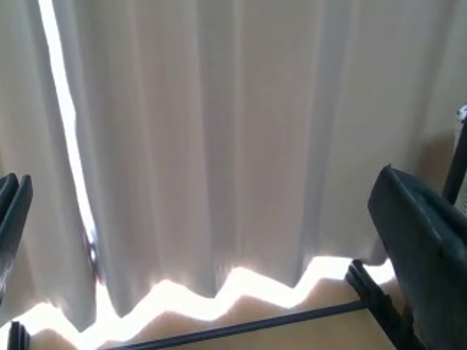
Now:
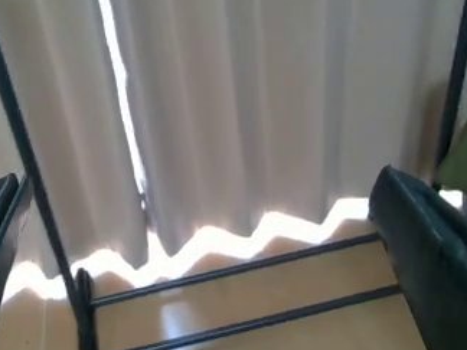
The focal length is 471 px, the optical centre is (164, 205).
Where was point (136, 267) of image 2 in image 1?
[80, 328]
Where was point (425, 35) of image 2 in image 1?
[429, 84]
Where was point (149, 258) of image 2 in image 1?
[96, 318]
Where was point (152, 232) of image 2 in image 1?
[101, 287]
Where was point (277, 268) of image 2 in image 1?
[244, 336]
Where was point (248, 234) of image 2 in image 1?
[212, 293]
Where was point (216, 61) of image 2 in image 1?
[185, 99]
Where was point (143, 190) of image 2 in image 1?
[93, 239]
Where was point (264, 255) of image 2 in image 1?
[229, 320]
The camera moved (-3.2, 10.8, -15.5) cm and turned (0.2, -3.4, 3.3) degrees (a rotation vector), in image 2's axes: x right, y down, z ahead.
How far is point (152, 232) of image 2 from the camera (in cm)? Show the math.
In image 1: (101, 287)
Lens distortion: small
With the camera's turn undone = (101, 287) rotated by (-0.2, 3.4, -3.3) degrees = (134, 291)
Disparity in y = 291 - 232 = 59 px
Pixels from centre = 291 - 205 = 86 px
Depth = (focal length * move down - pixels from centre * move ahead) / disparity = (471 * 10.8 - 86 * (-15.5)) / 59 = (5086.8 - (-1333)) / 59 = 6419.8 / 59 = 108.8 cm
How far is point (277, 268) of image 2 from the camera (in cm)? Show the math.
In image 1: (244, 336)
Lens distortion: small
With the camera's turn undone = (244, 336) rotated by (-0.2, 3.4, -3.3) degrees = (281, 334)
Disparity in y = 334 - 268 = 66 px
Pixels from centre = 334 - 205 = 129 px
Depth = (focal length * move down - pixels from centre * move ahead) / disparity = (471 * 10.8 - 129 * (-15.5)) / 66 = (5086.8 - (-1999.5)) / 66 = 7086.3 / 66 = 107.4 cm
